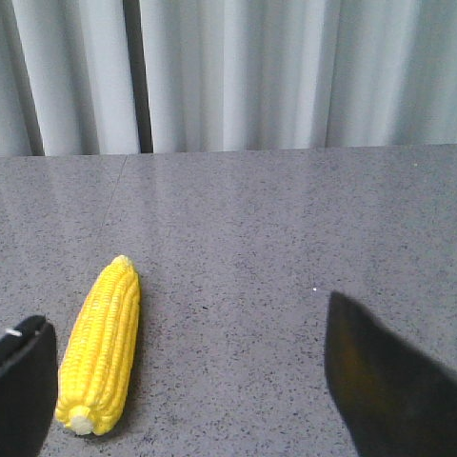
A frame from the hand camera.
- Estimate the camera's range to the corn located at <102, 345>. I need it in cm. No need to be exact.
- Roughly 34 centimeters.
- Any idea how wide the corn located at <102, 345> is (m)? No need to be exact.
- Just about 0.05 meters.
